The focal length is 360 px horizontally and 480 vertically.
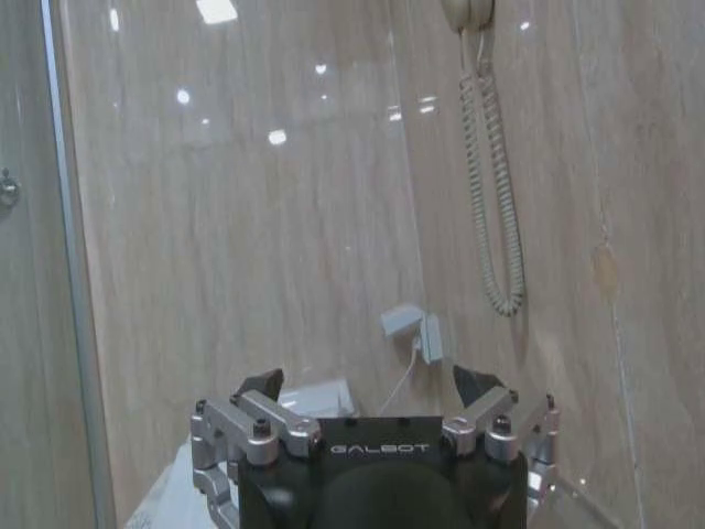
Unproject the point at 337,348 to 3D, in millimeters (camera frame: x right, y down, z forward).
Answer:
(-49, 151, 904)

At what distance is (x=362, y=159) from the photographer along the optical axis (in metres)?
0.910

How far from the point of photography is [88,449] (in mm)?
890

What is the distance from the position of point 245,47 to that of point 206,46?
0.332 feet

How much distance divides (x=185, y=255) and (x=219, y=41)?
42.6 centimetres

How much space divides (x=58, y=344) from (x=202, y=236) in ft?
1.288

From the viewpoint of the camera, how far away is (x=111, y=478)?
35.55 inches

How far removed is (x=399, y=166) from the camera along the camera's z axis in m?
0.906

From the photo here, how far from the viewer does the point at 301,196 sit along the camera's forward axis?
0.911 meters

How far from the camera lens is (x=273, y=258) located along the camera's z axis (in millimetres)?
910

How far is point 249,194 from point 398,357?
0.493 meters

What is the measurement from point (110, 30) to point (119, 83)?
0.109 m

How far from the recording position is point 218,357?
90.6 centimetres

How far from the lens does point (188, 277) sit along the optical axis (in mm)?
907

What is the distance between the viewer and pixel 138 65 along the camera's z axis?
0.914 m

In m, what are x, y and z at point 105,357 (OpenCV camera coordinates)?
(-0.650, 0.171, 0.903)

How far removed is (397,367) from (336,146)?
17.80 inches

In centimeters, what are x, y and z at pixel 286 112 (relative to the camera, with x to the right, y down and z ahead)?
(-18.0, -30.3, 91.4)
